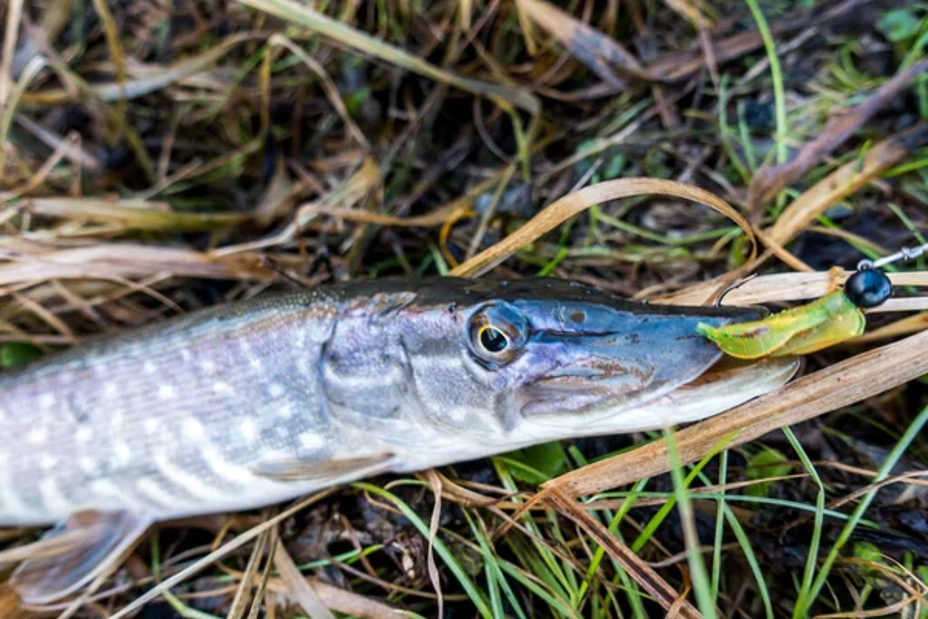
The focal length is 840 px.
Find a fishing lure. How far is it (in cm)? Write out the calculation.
Pixel: (811, 318)
Edges: (724, 352), (925, 249)
Apparent size = √((925 - 724)² + (352 - 249)²) = 226 px
Actual size ≈ 5.0 cm
Depth = focal length · actual size / apparent size = 840 · 5.0 / 226 = 18.6 cm
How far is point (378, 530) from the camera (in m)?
0.261
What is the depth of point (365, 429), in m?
0.246
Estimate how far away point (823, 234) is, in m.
0.277
